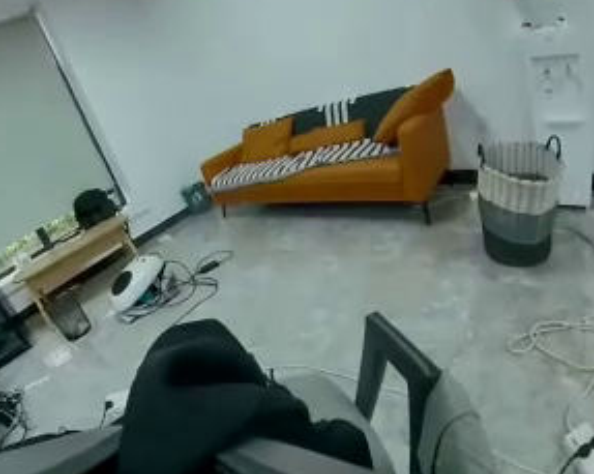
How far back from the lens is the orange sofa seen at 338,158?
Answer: 201.3 cm.
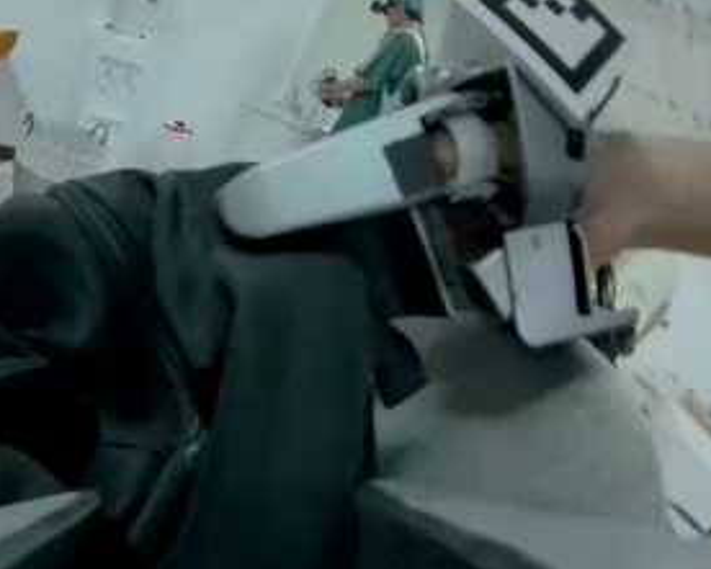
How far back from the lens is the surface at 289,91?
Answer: 252.6 cm.
